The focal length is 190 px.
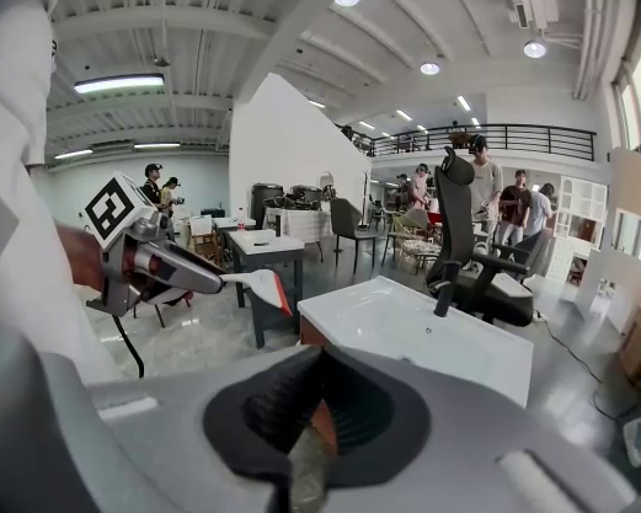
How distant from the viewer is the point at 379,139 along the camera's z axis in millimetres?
6164

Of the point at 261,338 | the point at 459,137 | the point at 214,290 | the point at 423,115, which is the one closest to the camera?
the point at 214,290

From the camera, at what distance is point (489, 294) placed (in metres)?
0.66

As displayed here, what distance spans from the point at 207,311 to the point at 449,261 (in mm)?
2113

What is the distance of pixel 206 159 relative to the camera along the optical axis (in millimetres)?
4647

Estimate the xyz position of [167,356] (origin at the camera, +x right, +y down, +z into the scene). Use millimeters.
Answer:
(-1204, 787, 1129)

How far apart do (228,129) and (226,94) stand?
1.27 m

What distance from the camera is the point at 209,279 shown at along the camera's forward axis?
20.4 centimetres

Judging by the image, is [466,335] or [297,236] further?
[297,236]

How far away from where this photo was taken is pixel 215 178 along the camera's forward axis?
4940mm

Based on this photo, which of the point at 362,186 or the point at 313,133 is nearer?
the point at 313,133

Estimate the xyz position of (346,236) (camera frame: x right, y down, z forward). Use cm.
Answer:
(28.4, -21.7, 202.1)

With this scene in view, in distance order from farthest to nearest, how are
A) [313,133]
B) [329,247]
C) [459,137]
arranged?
[459,137], [313,133], [329,247]

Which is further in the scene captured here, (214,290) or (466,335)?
(466,335)

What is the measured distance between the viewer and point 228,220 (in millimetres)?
2499

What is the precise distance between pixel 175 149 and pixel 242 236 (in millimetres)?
5091

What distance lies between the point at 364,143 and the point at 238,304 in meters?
6.95

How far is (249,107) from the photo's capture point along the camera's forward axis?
260.9cm

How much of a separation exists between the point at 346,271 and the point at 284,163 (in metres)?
2.69

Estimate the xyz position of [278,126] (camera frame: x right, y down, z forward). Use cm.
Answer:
(-84.5, -259.9, 321.8)

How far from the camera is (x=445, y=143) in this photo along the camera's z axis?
16.352 feet

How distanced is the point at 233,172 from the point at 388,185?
5.26 metres

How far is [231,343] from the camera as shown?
1.38 m
